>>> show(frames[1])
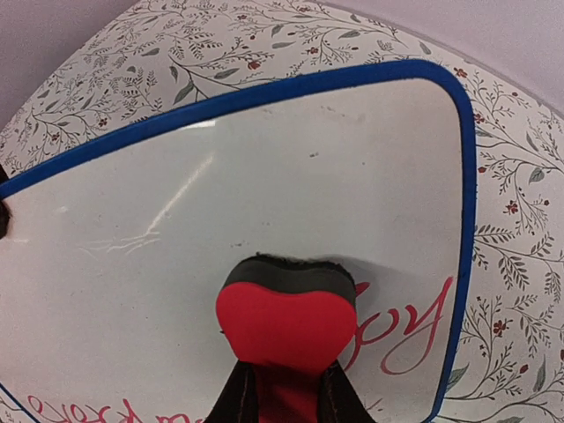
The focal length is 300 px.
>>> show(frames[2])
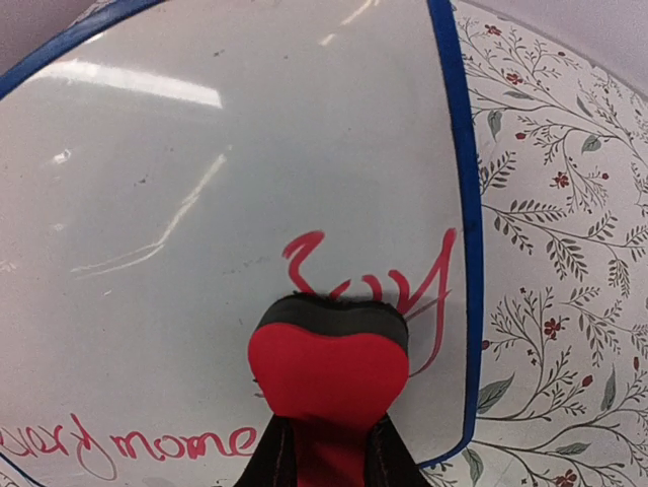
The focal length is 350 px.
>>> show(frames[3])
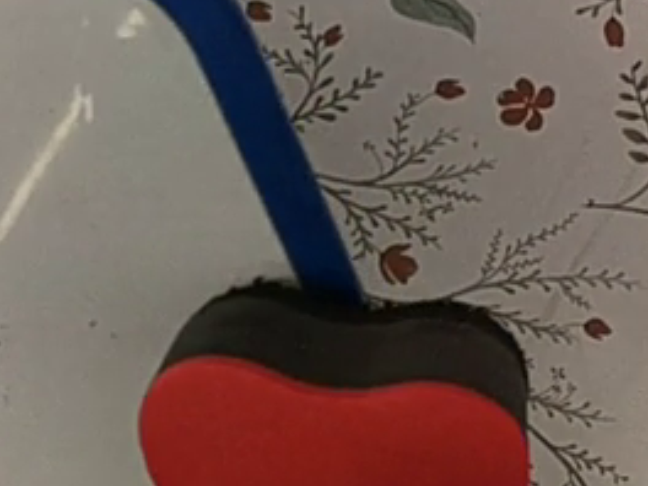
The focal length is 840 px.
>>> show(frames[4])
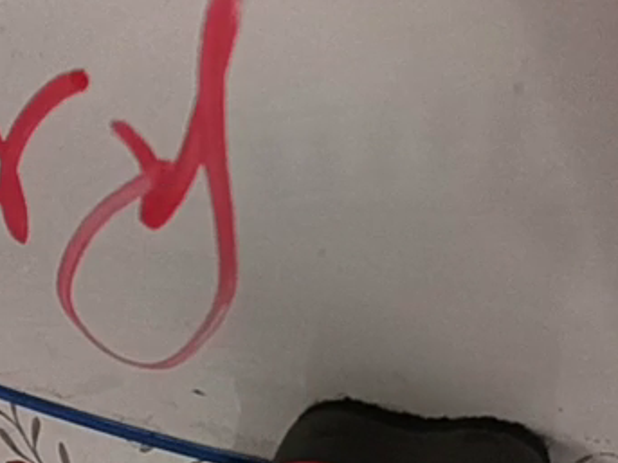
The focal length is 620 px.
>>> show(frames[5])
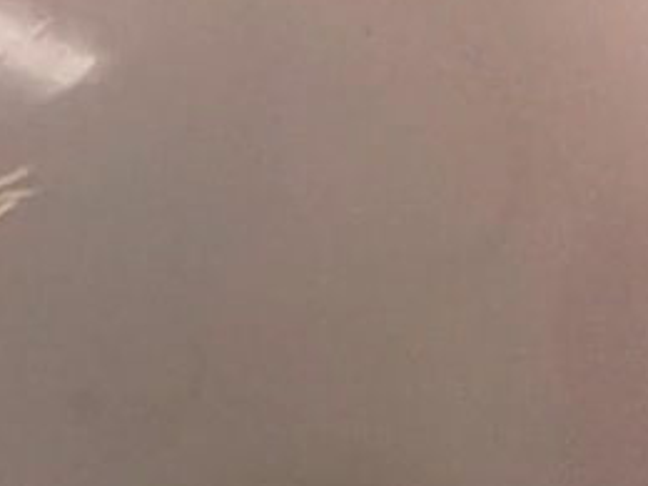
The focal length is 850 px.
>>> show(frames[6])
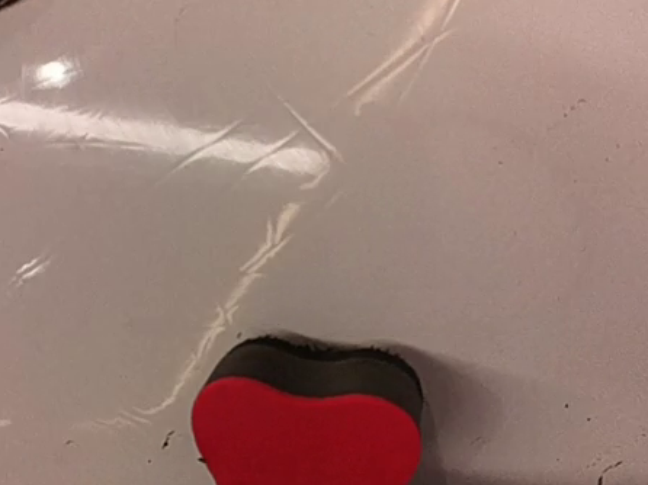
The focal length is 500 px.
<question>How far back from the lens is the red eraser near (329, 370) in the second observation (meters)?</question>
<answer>0.074 meters.</answer>
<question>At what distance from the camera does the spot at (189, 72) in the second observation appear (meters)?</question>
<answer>0.065 meters.</answer>
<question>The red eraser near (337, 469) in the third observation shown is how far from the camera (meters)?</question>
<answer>0.077 meters.</answer>
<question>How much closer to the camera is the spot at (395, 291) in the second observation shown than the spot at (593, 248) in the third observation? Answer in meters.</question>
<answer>0.129 meters.</answer>
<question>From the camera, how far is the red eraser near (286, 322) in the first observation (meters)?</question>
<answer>0.075 meters.</answer>
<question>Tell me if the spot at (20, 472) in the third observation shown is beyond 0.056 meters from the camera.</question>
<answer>Yes.</answer>
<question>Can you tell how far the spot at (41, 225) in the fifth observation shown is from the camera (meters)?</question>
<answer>0.079 meters.</answer>
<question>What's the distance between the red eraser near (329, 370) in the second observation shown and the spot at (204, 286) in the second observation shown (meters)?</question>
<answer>0.040 meters.</answer>
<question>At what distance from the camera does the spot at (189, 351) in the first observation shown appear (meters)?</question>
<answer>0.106 meters.</answer>
